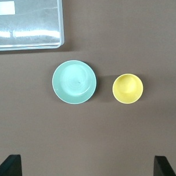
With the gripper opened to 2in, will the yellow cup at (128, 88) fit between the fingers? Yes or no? no
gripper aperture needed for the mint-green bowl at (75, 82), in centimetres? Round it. 12cm
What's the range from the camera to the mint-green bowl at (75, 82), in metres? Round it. 0.65m
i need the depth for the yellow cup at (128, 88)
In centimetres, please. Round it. 63cm
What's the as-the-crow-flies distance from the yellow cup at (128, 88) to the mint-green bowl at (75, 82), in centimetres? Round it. 15cm
